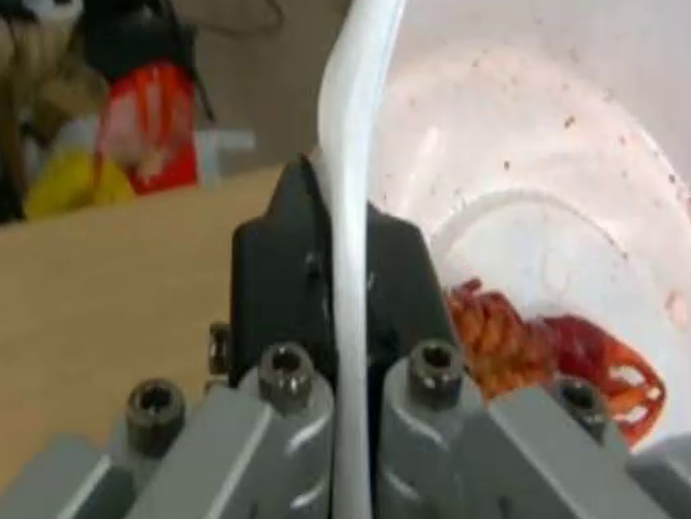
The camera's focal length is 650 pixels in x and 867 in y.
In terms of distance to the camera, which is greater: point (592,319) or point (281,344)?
Point (592,319).
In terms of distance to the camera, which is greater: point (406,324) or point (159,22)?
Point (159,22).
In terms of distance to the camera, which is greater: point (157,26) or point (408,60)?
Point (157,26).
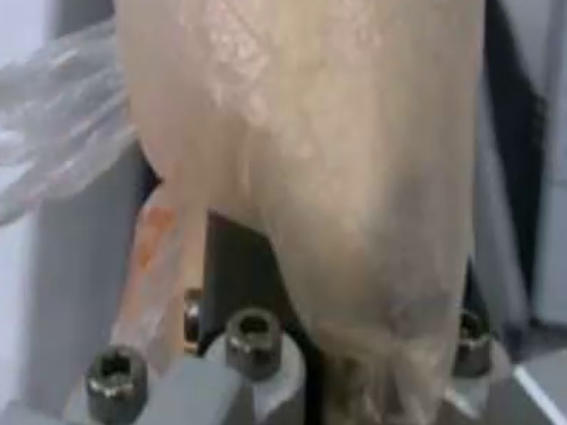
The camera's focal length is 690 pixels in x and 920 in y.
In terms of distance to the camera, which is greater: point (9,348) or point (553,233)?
Point (553,233).
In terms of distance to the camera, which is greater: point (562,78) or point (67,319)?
Point (562,78).
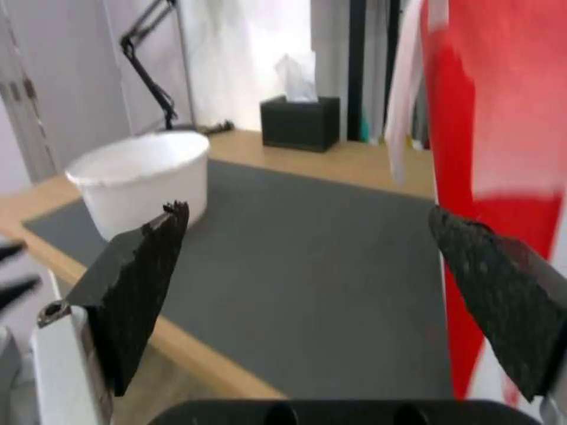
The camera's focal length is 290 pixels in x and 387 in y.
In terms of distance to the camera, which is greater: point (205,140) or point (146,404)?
Point (146,404).
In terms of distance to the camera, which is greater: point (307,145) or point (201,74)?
Point (201,74).
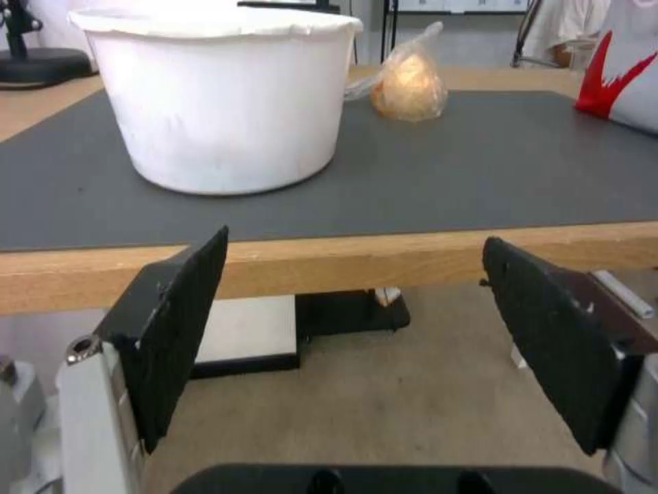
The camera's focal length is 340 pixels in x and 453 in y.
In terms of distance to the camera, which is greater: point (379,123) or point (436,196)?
Point (379,123).
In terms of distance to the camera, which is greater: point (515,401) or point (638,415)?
Point (515,401).
